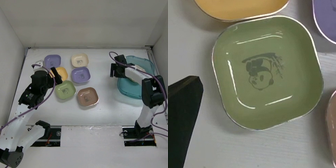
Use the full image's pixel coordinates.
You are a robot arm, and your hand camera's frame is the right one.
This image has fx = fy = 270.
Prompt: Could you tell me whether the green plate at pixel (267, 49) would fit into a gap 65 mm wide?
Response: no

